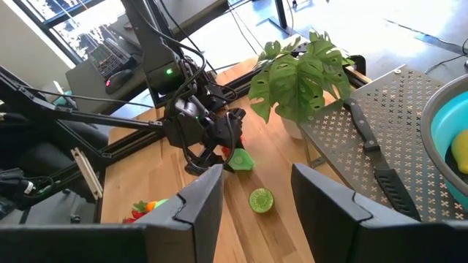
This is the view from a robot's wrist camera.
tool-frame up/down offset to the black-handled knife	down by 3.8 inches
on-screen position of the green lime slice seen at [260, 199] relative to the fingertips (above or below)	below
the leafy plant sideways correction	right by 3.0 inches
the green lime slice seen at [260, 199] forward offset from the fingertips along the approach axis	10.9 inches
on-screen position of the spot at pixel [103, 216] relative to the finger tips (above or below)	below
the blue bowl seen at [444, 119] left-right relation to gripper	right
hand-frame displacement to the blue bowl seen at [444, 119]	right by 8.6 inches / down by 0.9 inches / forward by 6.0 inches
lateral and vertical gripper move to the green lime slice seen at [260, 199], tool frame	right by 1.2 inches / down by 8.7 inches
